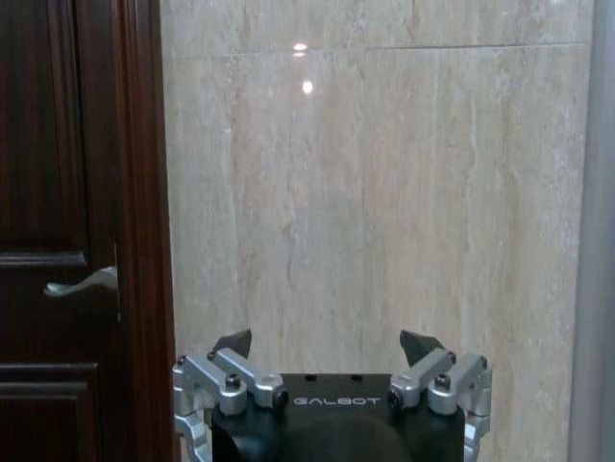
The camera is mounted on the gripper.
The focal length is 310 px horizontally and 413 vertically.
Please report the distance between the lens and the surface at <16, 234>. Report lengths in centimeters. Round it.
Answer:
I'd estimate 50 cm.
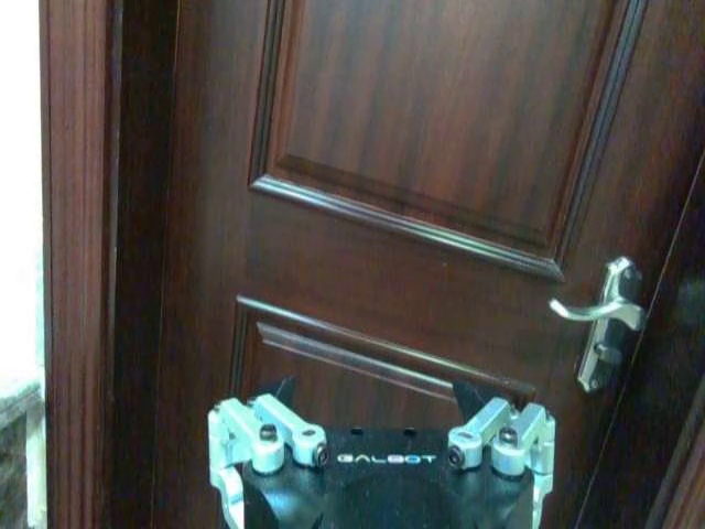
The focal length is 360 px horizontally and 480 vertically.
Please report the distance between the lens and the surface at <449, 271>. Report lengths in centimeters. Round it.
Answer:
I'd estimate 49 cm.
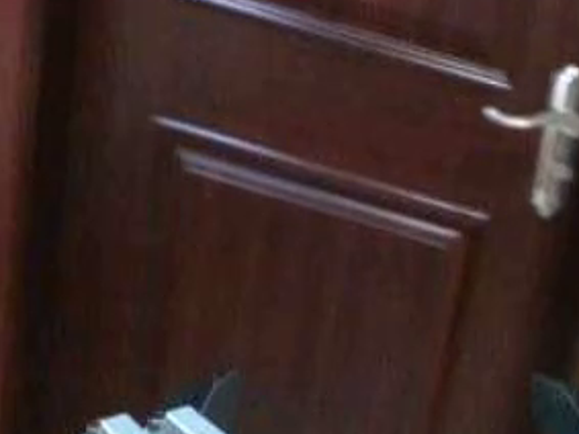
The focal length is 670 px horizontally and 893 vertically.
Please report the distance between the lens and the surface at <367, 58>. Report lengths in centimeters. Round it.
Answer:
I'd estimate 81 cm.
